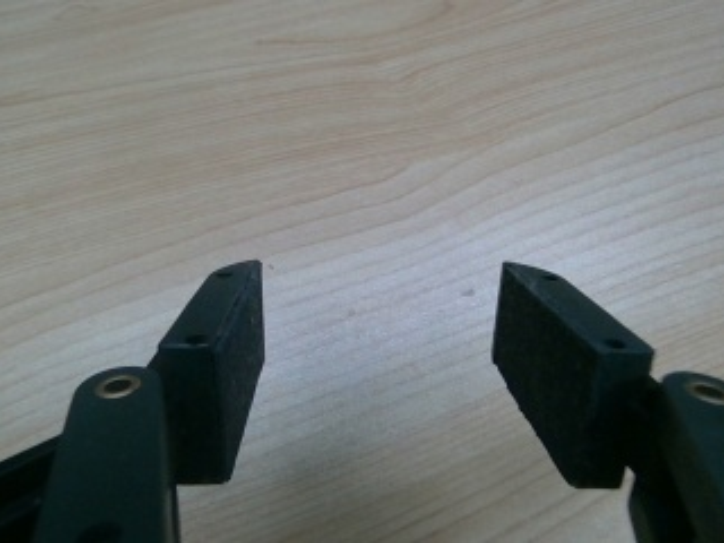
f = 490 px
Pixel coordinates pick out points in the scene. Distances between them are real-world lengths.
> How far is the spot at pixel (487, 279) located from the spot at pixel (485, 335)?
It comes to 2.0 cm.
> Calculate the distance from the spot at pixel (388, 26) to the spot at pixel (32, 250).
Approximately 18.1 cm.
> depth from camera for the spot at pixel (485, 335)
15.2 cm or so.
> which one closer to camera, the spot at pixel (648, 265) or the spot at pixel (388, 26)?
The spot at pixel (648, 265) is in front.
